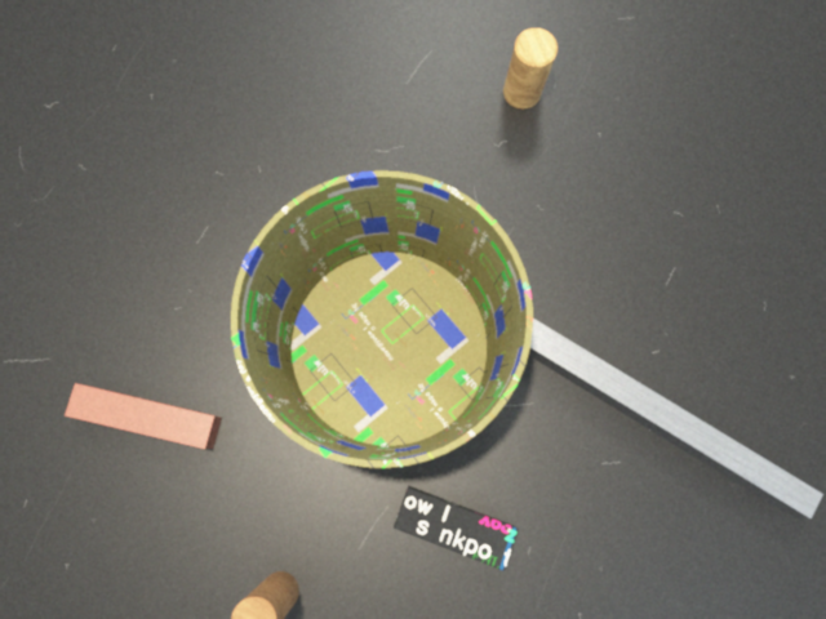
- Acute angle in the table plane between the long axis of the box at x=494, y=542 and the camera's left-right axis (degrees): 20 degrees
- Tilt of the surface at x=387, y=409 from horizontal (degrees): 0 degrees
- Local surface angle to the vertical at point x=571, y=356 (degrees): 90 degrees
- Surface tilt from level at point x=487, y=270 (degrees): 87 degrees
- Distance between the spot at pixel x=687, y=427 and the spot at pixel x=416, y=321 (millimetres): 155 millimeters
